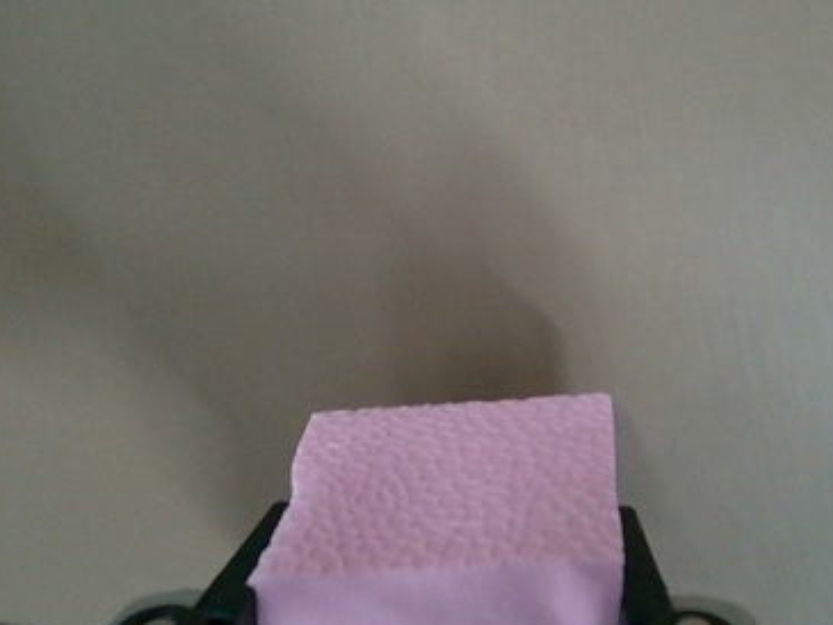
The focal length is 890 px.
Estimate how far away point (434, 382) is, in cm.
19.4
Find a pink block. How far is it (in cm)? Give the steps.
Location: (437, 580)
Edges: (256, 589), (619, 589)
Size in pixels = 619 − 256 = 363 px
Physical size ≈ 5.2 cm
Distance from the camera = focal length × physical size / size in pixels = 890 × 5.2 / 363 = 12.7 cm
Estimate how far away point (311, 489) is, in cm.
14.2
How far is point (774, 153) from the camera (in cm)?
18.2
